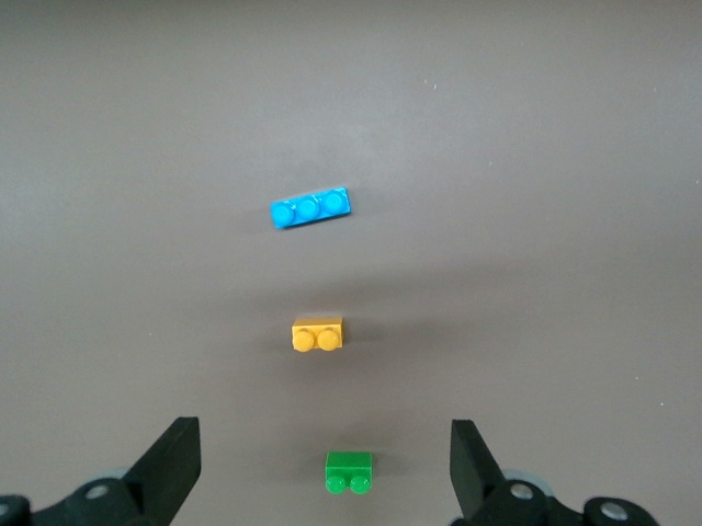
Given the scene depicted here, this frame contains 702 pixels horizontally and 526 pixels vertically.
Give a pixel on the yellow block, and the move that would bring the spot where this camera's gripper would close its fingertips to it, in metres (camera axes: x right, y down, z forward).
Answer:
[316,332], offset (-0.038, 0.020, 0.378)

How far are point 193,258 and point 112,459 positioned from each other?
330 millimetres

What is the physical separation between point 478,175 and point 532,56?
0.157 metres

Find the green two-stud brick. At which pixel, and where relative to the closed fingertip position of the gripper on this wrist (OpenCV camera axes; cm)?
[350, 472], offset (0.5, 21.5, 40.7)

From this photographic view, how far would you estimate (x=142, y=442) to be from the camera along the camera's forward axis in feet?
2.006

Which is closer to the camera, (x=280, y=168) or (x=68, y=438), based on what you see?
(x=280, y=168)

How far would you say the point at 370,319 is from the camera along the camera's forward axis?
0.577 m

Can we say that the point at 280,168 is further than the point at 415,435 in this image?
No

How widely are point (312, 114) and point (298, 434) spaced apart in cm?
43.8

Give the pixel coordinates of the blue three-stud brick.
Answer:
(309,207)

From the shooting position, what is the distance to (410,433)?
1.976 ft

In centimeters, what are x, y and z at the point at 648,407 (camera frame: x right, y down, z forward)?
(41.3, 19.6, 59.1)

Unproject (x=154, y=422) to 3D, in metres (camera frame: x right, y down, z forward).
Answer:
(-0.288, 0.222, 0.606)

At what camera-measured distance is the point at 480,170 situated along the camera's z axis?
54.3 cm

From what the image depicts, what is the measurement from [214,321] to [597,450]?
0.571 metres

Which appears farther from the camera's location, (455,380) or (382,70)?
(455,380)

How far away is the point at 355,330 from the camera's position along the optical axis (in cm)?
57.9

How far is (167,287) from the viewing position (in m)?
0.573

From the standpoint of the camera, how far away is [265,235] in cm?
56.0

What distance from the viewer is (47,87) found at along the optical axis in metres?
0.532
